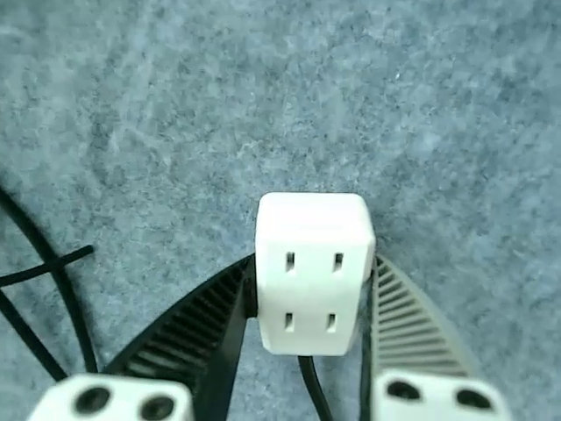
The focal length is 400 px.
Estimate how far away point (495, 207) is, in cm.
12.6
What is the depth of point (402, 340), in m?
0.090
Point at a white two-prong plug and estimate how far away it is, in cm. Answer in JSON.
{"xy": [314, 237], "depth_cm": 10.7}
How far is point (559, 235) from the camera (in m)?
0.128
